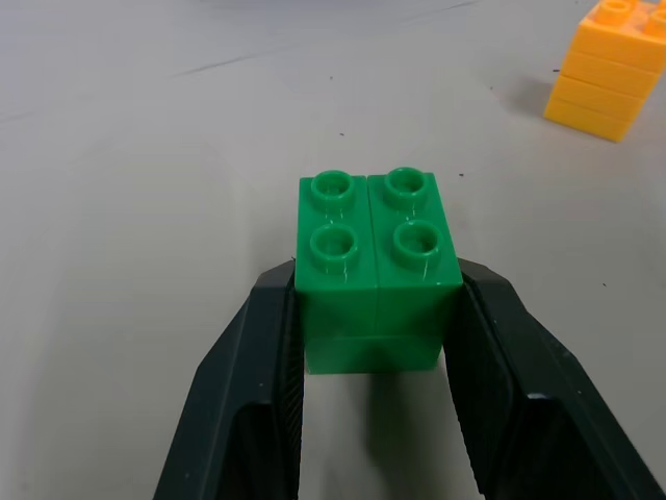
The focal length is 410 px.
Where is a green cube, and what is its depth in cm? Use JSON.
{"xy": [382, 269], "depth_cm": 7.9}
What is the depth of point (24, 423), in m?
0.097
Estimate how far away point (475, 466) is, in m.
0.073
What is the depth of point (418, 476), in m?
0.084
